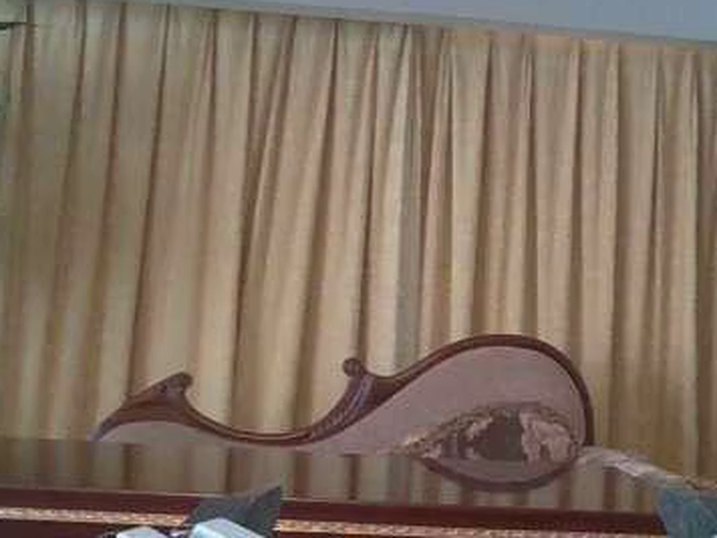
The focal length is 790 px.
**What distance is the spot at 675,432 from the camera at? Round it.**
Looking through the camera, the spot at 675,432 is about 3.1 m away.

**What distance is the spot at 649,293 from the camera at? Round it.**
Looking through the camera, the spot at 649,293 is about 3.2 m away.

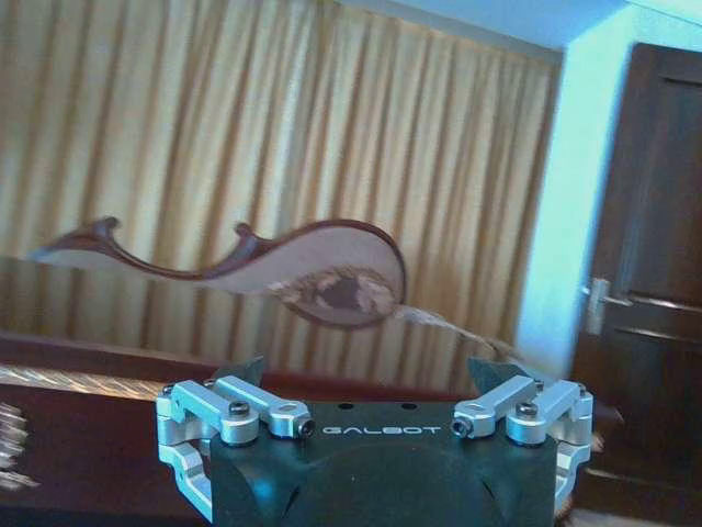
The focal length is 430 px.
**What distance is the spot at 652,318 from the camera at? Round it.**
Looking through the camera, the spot at 652,318 is about 1.8 m away.

**What distance is the spot at 227,93 from the camera at? Round it.**
Looking through the camera, the spot at 227,93 is about 2.4 m away.

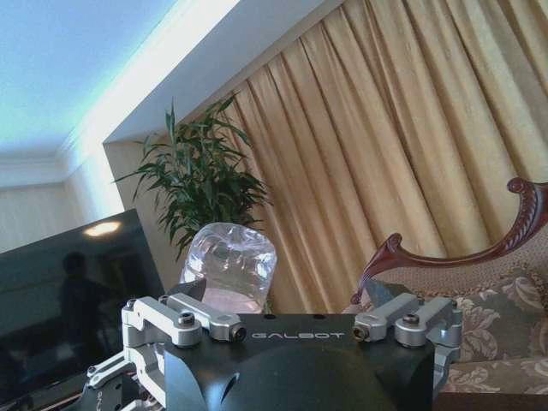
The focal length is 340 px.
**What distance is the spot at 431,181 from the camera at? Round it.**
Looking through the camera, the spot at 431,181 is about 2.0 m away.

**What distance is the spot at 261,79 from the camera at? Round it.**
Looking through the camera, the spot at 261,79 is about 2.6 m away.

